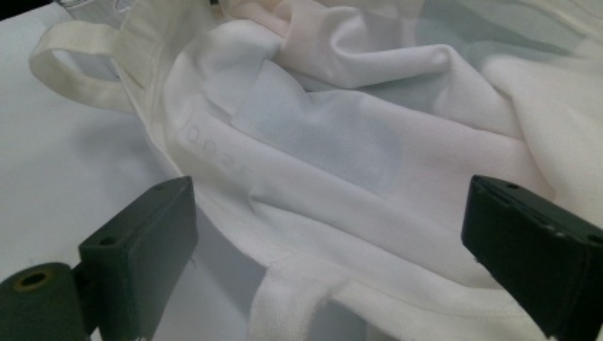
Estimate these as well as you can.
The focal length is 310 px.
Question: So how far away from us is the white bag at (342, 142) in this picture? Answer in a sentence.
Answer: The range from the camera to the white bag at (342, 142) is 16.0 cm.

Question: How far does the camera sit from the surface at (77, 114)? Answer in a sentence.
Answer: The camera is separated from the surface at (77, 114) by 28.2 cm.

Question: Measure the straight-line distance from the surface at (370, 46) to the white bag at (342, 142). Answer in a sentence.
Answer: A string stretched from the surface at (370, 46) to the white bag at (342, 142) would measure 9.9 cm.

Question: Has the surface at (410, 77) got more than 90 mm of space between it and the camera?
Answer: yes

